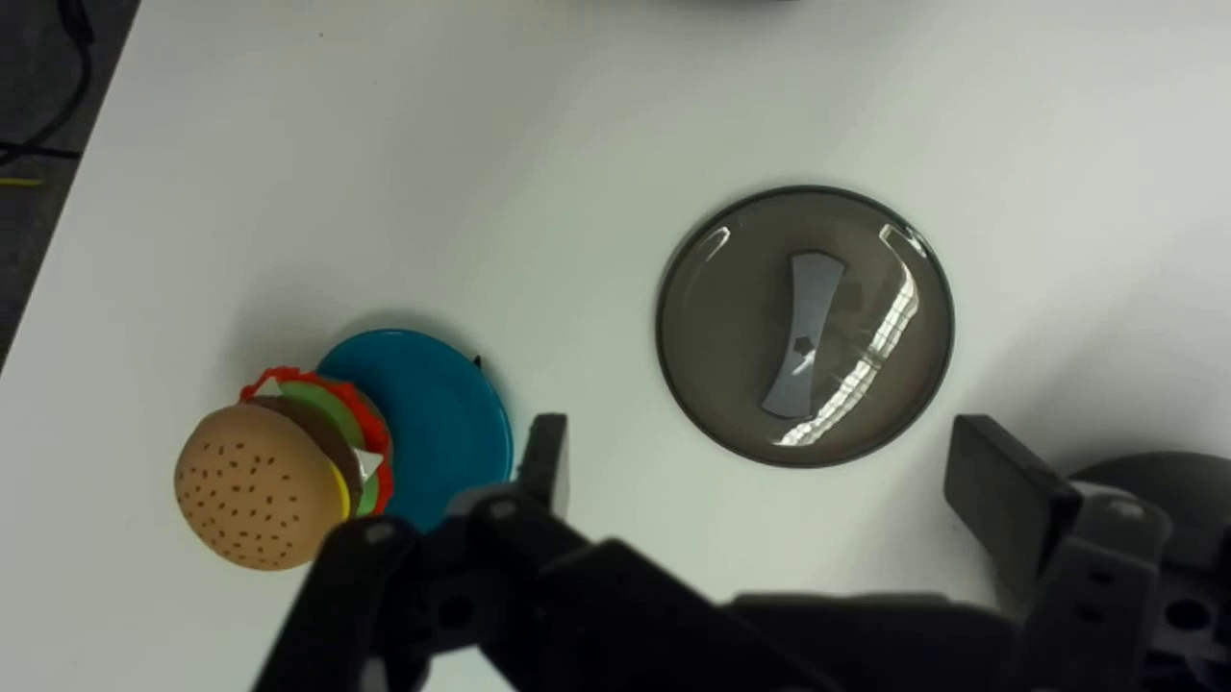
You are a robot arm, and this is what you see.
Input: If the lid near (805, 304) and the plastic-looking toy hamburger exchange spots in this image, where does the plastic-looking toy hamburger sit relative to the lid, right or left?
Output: Right.
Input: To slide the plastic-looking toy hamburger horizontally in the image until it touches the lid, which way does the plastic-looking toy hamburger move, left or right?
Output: Right.
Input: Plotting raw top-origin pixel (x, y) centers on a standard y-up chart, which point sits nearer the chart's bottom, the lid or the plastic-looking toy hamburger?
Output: The lid.
